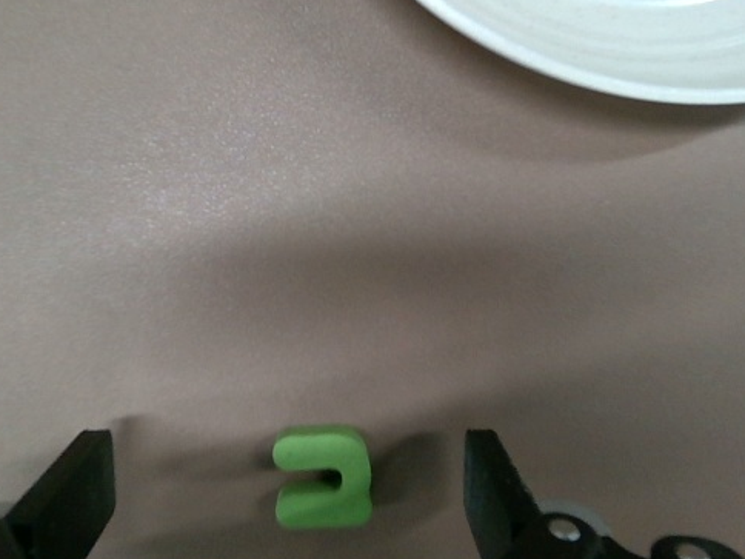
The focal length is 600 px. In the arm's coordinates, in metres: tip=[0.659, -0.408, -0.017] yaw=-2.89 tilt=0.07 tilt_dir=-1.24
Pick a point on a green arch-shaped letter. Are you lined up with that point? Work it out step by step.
Green arch-shaped letter: pixel (308, 505)
Where the gripper would land: (290, 441)
Error right in the image ≈ 0.006 m
Error up in the image ≈ -0.010 m
Image right, in the arm's axes = (cos(yaw), sin(yaw)) = (cos(-2.89), sin(-2.89)) = (-0.969, -0.249)
Image up, in the arm's axes = (-sin(yaw), cos(yaw)) = (0.249, -0.969)
Move = error right × image right + error up × image up = 0.006 × (-0.969, -0.249) + (-0.010) × (0.249, -0.969) = (-0.008, 0.008) m
Goal = tip + move = (0.659, -0.408) + (-0.008, 0.008) = (0.651, -0.400) m
Distance to move = √((-0.008)² + 0.008²) = 0.011 m
Lined up (within 0.02 m)? 0.011 < 0.02, so yes
